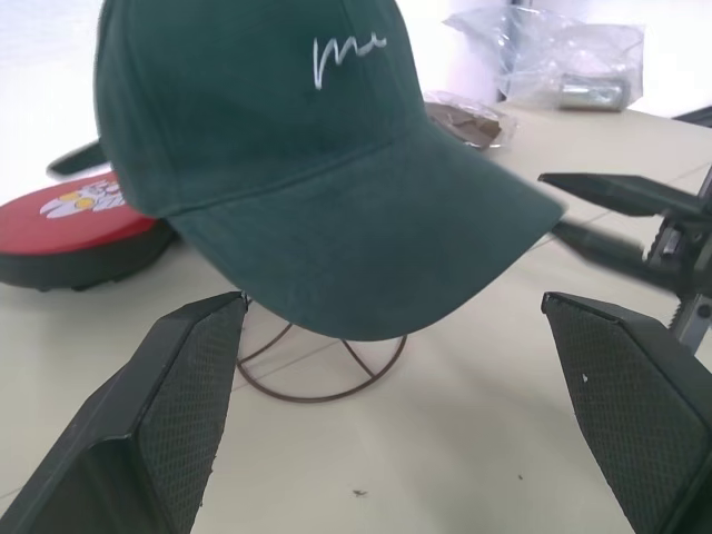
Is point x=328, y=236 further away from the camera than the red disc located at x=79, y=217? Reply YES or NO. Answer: NO
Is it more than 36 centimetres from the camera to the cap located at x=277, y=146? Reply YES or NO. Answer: NO
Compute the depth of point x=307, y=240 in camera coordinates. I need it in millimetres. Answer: approx. 197 millimetres
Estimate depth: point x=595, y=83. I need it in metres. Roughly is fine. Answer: approx. 0.75 metres
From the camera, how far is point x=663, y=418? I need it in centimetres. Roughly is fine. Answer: approx. 7 centimetres
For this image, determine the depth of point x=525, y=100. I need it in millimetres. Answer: approx. 817 millimetres
